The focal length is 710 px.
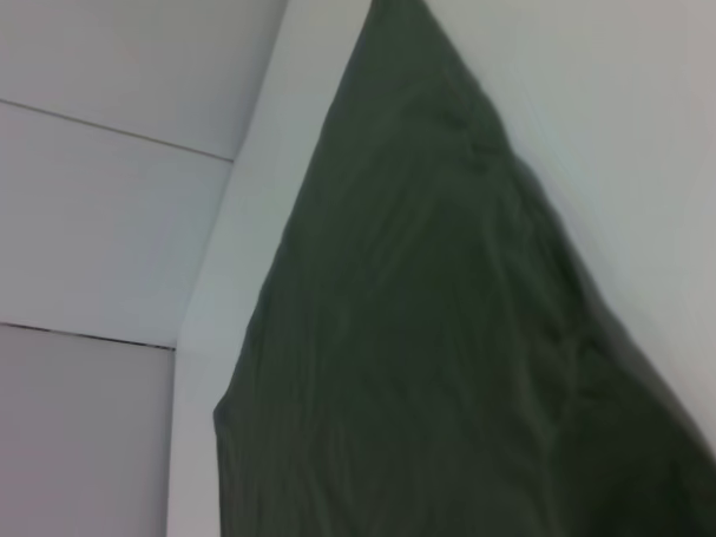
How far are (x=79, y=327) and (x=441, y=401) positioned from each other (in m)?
0.98

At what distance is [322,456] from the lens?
47.3 centimetres

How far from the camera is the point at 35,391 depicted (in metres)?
1.10

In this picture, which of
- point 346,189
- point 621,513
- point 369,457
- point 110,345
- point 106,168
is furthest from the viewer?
point 110,345

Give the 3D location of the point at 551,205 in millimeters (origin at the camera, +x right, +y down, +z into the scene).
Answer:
(79, -25, 289)

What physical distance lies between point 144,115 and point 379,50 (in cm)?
54.0

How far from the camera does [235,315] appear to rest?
83.4cm

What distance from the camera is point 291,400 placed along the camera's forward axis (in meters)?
0.56

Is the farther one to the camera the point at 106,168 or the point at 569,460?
the point at 106,168

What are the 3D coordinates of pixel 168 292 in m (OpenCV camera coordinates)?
(-0.306, 0.038, 1.164)

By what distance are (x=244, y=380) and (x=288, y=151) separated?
237mm

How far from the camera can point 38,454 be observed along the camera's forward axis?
1031 mm

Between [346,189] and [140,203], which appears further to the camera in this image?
[140,203]

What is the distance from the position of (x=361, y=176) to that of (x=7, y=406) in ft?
2.63

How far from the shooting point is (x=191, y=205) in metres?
1.07

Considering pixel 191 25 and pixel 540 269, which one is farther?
pixel 191 25

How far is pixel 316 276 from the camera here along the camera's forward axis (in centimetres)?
56.2

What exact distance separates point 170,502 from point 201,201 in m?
0.43

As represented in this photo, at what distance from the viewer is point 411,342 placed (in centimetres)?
37.9

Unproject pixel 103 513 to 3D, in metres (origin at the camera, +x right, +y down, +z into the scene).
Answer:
(-0.354, 0.342, 1.008)

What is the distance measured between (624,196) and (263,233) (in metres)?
0.57

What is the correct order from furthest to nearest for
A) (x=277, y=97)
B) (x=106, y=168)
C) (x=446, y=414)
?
(x=106, y=168) > (x=277, y=97) > (x=446, y=414)

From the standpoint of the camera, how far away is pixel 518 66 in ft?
1.10
